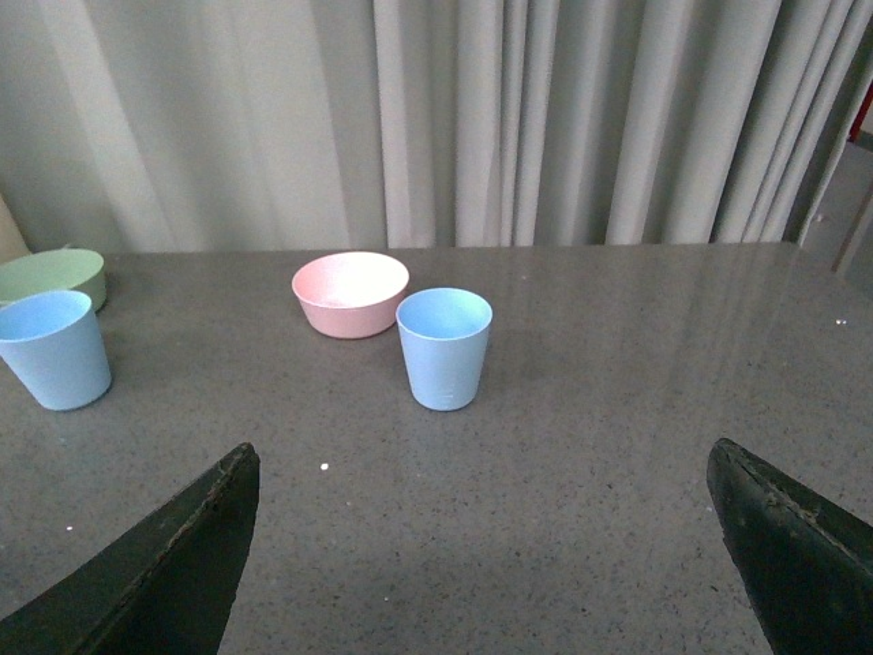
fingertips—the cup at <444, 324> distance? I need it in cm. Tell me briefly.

Estimated at 37.5 centimetres.

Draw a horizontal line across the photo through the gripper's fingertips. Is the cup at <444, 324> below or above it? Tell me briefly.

In the photo, the cup at <444, 324> is above the gripper's fingertips.

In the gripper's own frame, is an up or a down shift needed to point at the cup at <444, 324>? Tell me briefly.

You'd move down.

